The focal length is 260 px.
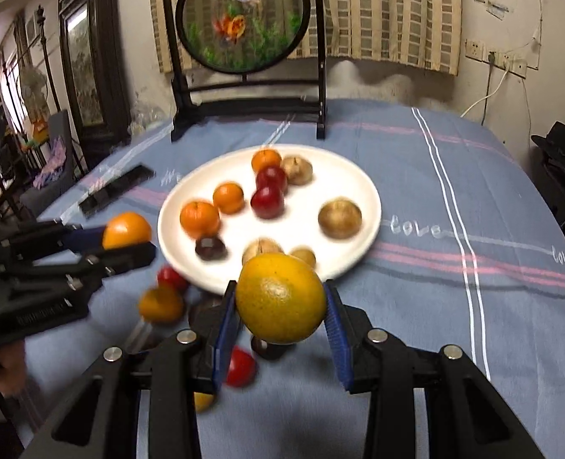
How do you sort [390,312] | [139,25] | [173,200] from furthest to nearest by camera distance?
[139,25] > [173,200] > [390,312]

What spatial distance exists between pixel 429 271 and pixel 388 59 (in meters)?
0.972

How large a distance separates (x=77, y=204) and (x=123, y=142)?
1.231 metres

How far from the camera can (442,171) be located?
0.346 metres

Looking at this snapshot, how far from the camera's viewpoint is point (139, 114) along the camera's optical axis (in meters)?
1.346

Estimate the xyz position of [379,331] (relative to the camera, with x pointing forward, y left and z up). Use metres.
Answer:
(0.076, -0.032, -0.034)

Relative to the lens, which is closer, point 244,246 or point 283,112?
point 244,246

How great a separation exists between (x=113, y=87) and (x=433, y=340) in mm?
1782

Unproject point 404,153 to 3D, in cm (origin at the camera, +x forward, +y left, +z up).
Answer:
(39.3, -20.8, 12.9)

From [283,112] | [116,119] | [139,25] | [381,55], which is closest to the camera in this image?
[283,112]

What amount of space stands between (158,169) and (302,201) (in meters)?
0.291

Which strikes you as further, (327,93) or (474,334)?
(327,93)

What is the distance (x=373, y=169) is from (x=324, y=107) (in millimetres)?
201

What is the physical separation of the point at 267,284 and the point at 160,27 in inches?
58.89

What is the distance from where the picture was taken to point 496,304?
18.1cm

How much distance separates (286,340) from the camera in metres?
0.098

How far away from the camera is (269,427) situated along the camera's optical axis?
14.4 centimetres

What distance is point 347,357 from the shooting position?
68 millimetres

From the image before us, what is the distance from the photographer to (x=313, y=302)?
0.096 metres

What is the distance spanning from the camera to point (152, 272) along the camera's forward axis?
260 millimetres

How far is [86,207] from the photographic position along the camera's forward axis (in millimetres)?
358

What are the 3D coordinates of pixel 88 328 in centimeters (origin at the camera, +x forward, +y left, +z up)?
(20.4, 20.6, -10.7)

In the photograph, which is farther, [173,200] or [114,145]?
[114,145]
